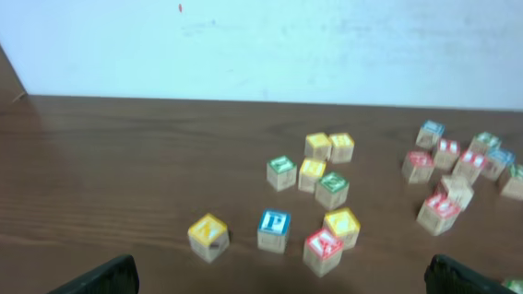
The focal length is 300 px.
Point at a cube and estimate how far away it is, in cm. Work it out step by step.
Pixel: (274, 224)
Opposite edges: (269, 251), (277, 210)
Size in the image = √((277 − 269)² + (251 − 210)²) = 42 px
True size ≈ 4.5 cm
Distance from the camera = focal length × true size / size in the image = 300 × 4.5 / 42 = 32.1 cm
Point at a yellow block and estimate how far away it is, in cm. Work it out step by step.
Pixel: (208, 229)
Opposite edges: (195, 239), (218, 220)
Size in the image = √((218 − 195)² + (239 − 220)²) = 30 px
True size ≈ 3.0 cm
Distance from the camera = focal length × true size / size in the image = 300 × 3.0 / 30 = 30.0 cm
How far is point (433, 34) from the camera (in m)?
0.509
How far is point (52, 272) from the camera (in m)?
0.301
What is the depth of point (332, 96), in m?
0.587
